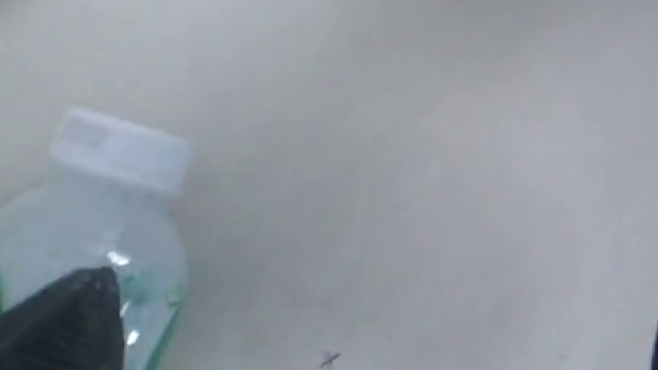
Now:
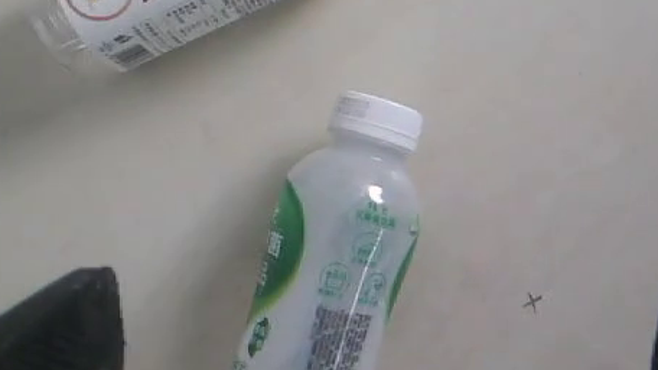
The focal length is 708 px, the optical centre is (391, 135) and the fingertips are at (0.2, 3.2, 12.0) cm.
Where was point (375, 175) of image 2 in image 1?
[116, 231]
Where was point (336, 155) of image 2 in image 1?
[57, 201]
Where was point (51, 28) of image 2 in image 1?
out of view
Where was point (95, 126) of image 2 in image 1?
out of view
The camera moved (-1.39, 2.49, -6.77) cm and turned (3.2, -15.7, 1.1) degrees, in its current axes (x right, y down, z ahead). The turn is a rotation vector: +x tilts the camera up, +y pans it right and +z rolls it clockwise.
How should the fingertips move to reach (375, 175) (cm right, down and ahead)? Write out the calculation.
In image 1: (116, 231)
Lens distortion: small
Without the rotation = (116, 231) rotated by (-3.2, 15.7, -1.1) degrees = (323, 268)
Disparity in y = 268 - 175 = 93 px
Pixels from centre = 268 - 135 = 133 px
Depth = (focal length * move down - pixels from centre * move ahead) / disparity = (708 * 2.49 - 133 * (-6.77)) / 93 = (1762.92 - (-900.41)) / 93 = 2663.33 / 93 = 28.6 cm
Right of the camera = (x - centre x) * depth / focal length = (375 - 391) * 28.6 / 708 = -0.6 cm
Down from the camera = (y - centre y) * depth / focal length = (175 - 135) * 28.6 / 708 = 1.6 cm
From the fingertips = (right, down, depth) - fingertips = (-0.6, 1.6, 28.6) - (0.2, 3.2, 12.0) = (-0.8, -1.6, 16.6) cm
If I closed now, would that point be between the fingertips? no
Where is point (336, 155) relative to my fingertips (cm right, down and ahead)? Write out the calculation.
In image 1: (57, 201)
Lens distortion: small
Without the rotation = (57, 201) rotated by (-3.2, 15.7, -1.1) degrees = (272, 238)
Disparity in y = 238 - 155 = 83 px
Pixels from centre = 238 - 135 = 103 px
Depth = (focal length * move down - pixels from centre * move ahead) / disparity = (708 * 2.49 - 103 * (-6.77)) / 83 = (1762.92 - (-697.31)) / 83 = 2460.23 / 83 = 29.6 cm
Right of the camera = (x - centre x) * depth / focal length = (336 - 391) * 29.6 / 708 = -2.3 cm
Down from the camera = (y - centre y) * depth / focal length = (155 - 135) * 29.6 / 708 = 0.8 cm
From the fingertips = (right, down, depth) - fingertips = (-2.3, 0.8, 29.6) - (0.2, 3.2, 12.0) = (-2.5, -2.4, 17.6) cm
If I closed now, would that point be between the fingertips? no
